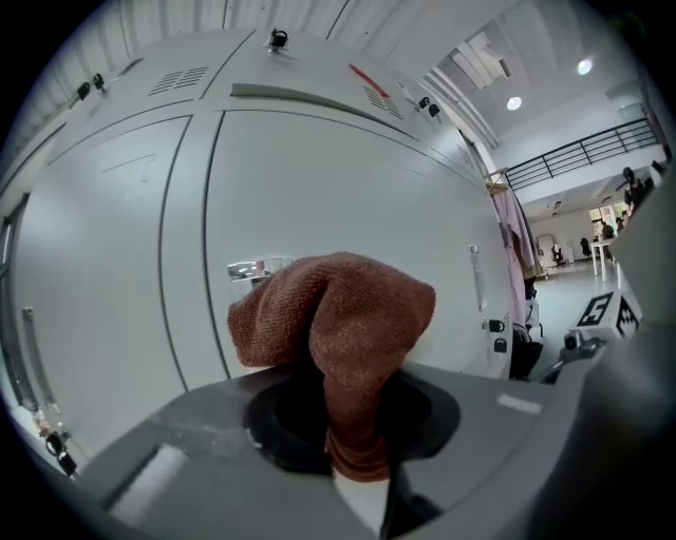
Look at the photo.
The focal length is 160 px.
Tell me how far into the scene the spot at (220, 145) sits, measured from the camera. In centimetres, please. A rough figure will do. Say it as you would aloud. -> nine centimetres
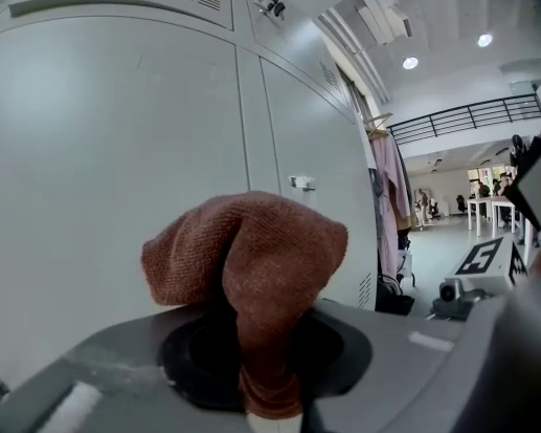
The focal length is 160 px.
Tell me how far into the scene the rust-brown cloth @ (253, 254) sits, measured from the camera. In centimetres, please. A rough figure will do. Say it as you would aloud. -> seven centimetres
